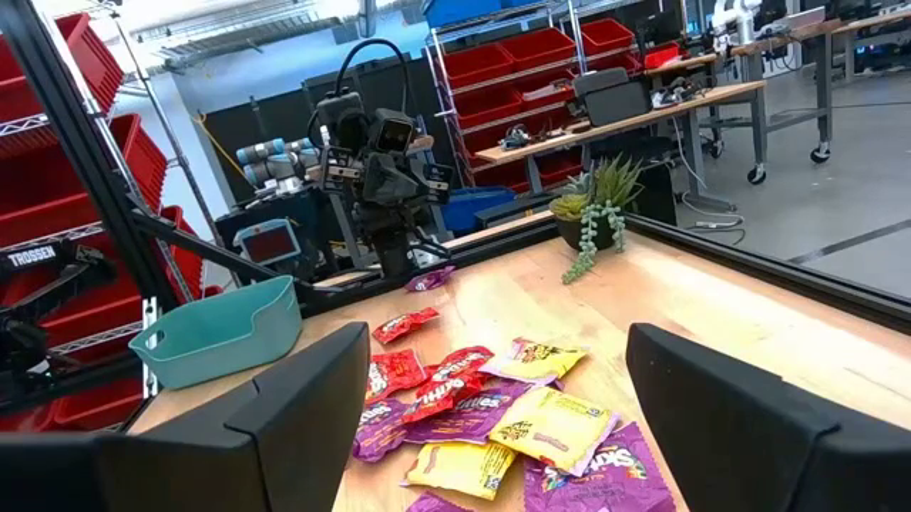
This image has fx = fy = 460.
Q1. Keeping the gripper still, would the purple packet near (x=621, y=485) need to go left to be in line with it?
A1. yes

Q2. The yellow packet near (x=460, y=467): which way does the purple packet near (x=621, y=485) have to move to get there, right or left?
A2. left

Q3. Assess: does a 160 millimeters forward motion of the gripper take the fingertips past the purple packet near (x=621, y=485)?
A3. yes

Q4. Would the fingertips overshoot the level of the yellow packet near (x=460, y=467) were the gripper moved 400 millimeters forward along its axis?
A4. yes

